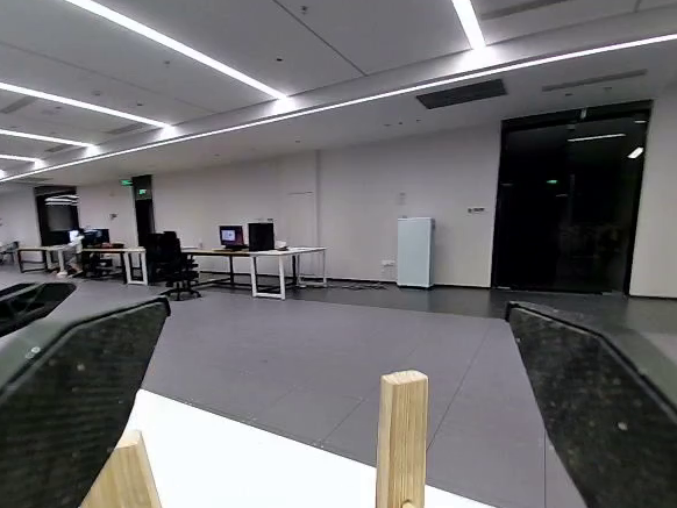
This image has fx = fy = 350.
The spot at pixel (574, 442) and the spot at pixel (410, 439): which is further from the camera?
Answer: the spot at pixel (410, 439)
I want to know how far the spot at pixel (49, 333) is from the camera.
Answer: approx. 2.4 in
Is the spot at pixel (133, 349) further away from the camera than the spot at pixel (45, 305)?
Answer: no
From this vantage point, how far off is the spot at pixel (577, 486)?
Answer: approx. 2.6 in
